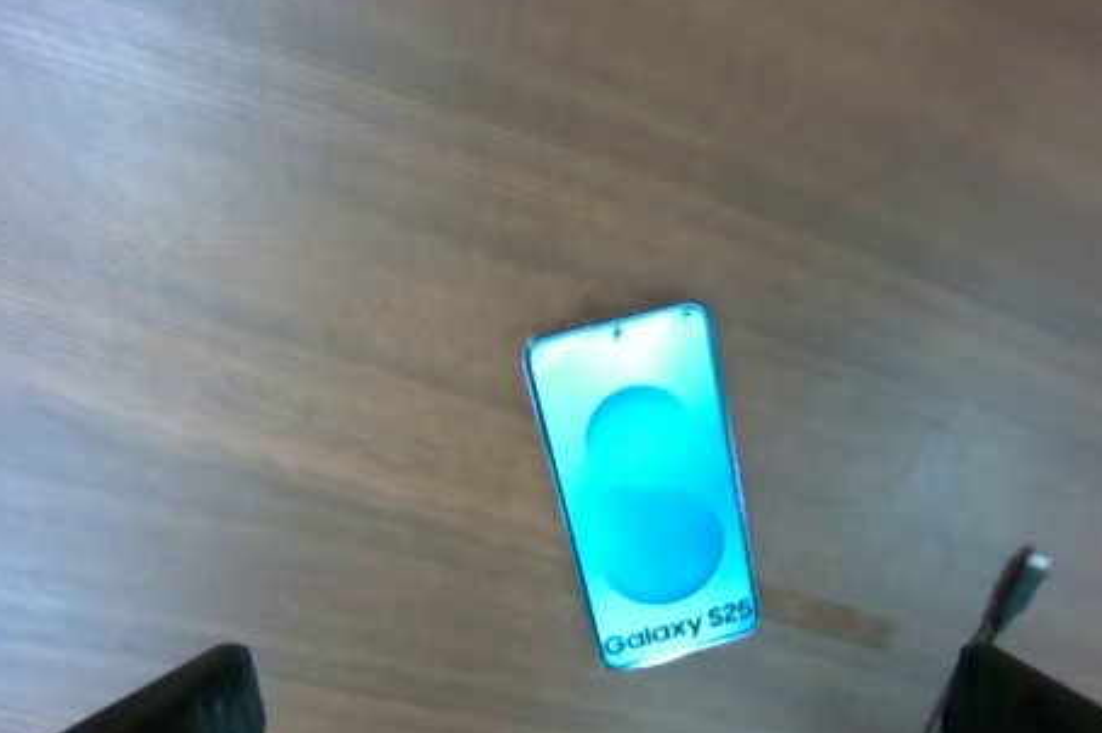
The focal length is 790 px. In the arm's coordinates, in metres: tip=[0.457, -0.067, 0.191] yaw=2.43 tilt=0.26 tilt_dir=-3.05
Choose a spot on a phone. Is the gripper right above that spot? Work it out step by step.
Phone: at (654, 491)
Where the gripper would land: (508, 352)
Offset right in the image ≈ 0.054 m
Offset up in the image ≈ -0.055 m
Image right, in the arm's axes = (cos(yaw), sin(yaw)) = (cos(2.43), sin(2.43)) = (-0.757, 0.653)
Image up, in the arm's axes = (-sin(yaw), cos(yaw)) = (-0.653, -0.757)
Move = offset right × image right + offset up × image up = 0.054 × (-0.757, 0.653) + (-0.055) × (-0.653, -0.757) = (-0.005, 0.077) m
New position = tip + move = (0.457, -0.067) + (-0.005, 0.077) = (0.452, 0.010) m
Distance to move = √((-0.005)² + 0.077²) = 0.077 m
Lined up (within 0.02 m)? 0.077 ≥ 0.02, so no
